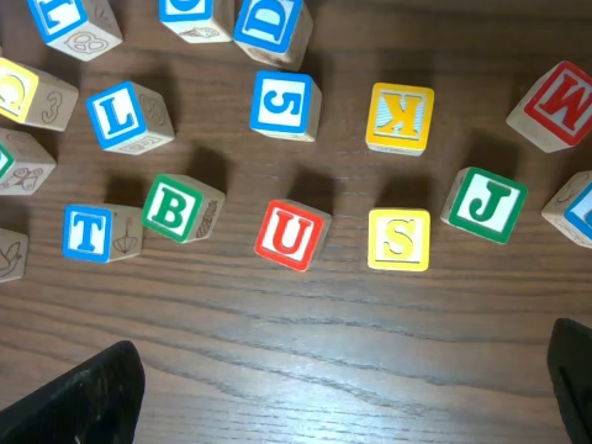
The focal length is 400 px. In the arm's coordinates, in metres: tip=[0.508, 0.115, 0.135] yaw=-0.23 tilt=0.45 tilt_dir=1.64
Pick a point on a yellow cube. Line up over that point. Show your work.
Yellow cube: pixel (398, 252)
Where the gripper would land: (368, 280)
Offset right in the image ≈ 0.017 m
Offset up in the image ≈ 0.019 m
Image right, in the arm's axes = (cos(yaw), sin(yaw)) = (cos(-0.23), sin(-0.23)) = (0.974, -0.228)
Image up, in the arm's axes = (-sin(yaw), cos(yaw)) = (0.228, 0.974)
Move = offset right × image right + offset up × image up = 0.017 × (0.974, -0.228) + 0.019 × (0.228, 0.974) = (0.021, 0.015) m
Goal = tip + move = (0.508, 0.115) + (0.021, 0.015) = (0.529, 0.130) m
Distance to move = √(0.021² + 0.015²) = 0.026 m
Lined up before moving (within 0.02 m)? 0.026 ≥ 0.02, so no
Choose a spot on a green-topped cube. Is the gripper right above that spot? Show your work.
Green-topped cube: pixel (486, 199)
Where the gripper would land: (368, 280)
Offset right in the image ≈ 0.058 m
Offset up in the image ≈ 0.044 m
Image right, in the arm's axes = (cos(yaw), sin(yaw)) = (cos(-0.23), sin(-0.23)) = (0.974, -0.228)
Image up, in the arm's axes = (-sin(yaw), cos(yaw)) = (0.228, 0.974)
Move = offset right × image right + offset up × image up = 0.058 × (0.974, -0.228) + 0.044 × (0.228, 0.974) = (0.067, 0.030) m
Goal = tip + move = (0.508, 0.115) + (0.067, 0.030) = (0.575, 0.145) m
Distance to move = √(0.067² + 0.030²) = 0.073 m
Lined up (within 0.02 m)? 0.073 ≥ 0.02, so no
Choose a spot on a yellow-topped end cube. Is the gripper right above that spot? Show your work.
Yellow-topped end cube: pixel (11, 86)
Where the gripper would land: (368, 280)
Offset right in the image ≈ -0.200 m
Offset up in the image ≈ 0.110 m
Image right, in the arm's axes = (cos(yaw), sin(yaw)) = (cos(-0.23), sin(-0.23)) = (0.974, -0.228)
Image up, in the arm's axes = (-sin(yaw), cos(yaw)) = (0.228, 0.974)
Move = offset right × image right + offset up × image up = -0.200 × (0.974, -0.228) + 0.110 × (0.228, 0.974) = (-0.170, 0.153) m
Goal = tip + move = (0.508, 0.115) + (-0.170, 0.153) = (0.338, 0.268) m
Distance to move = √((-0.170)² + 0.153²) = 0.229 m
Lined up (within 0.02 m)? 0.229 ≥ 0.02, so no
